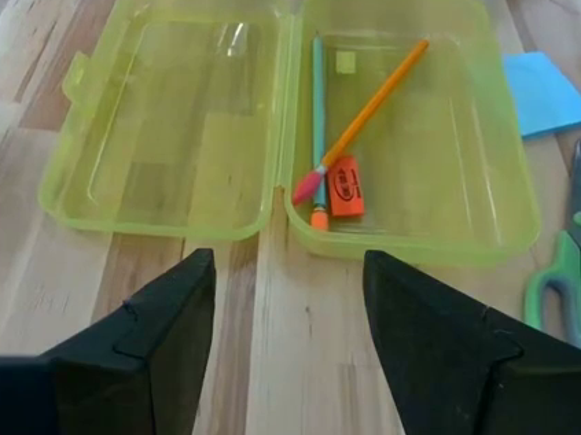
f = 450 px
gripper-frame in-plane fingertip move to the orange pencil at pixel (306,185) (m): right by 0.020, down by 0.034
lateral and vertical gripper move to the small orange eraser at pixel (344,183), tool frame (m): right by 0.045, down by 0.035
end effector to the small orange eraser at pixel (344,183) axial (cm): 17.5
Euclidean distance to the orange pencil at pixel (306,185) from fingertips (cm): 17.0
